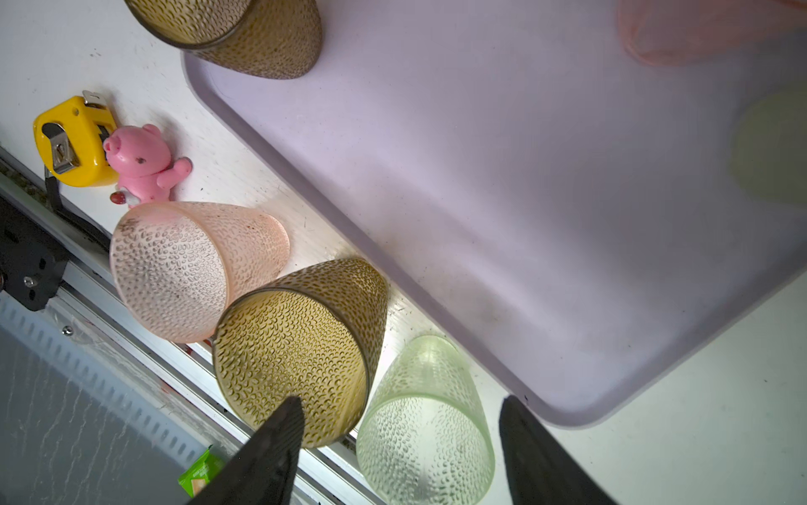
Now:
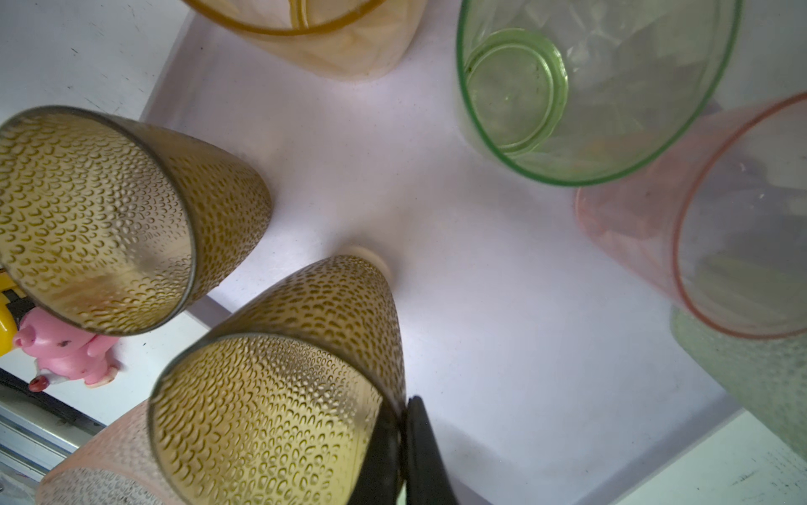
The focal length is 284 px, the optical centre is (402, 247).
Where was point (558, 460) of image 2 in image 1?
[596, 330]
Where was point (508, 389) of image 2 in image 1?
[543, 238]
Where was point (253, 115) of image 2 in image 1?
out of view
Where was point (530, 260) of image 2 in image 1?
[570, 87]
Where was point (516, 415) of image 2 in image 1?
[551, 272]
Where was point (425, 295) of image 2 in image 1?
[462, 128]
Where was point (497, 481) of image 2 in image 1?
[528, 353]
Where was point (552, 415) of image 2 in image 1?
[590, 272]
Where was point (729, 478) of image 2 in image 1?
[804, 368]
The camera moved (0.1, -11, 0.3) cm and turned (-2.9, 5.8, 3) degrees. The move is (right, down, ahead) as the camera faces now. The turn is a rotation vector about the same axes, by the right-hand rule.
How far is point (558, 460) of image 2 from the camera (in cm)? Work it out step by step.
Match in image 1: (596, 330)
Lens distortion: small, but non-square pixels can throw off triangulation
Depth ≈ 20.8 cm
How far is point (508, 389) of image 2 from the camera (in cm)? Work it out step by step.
Match in image 1: (543, 238)
Lens distortion: small, but non-square pixels can throw off triangulation
Depth ≈ 19.4 cm
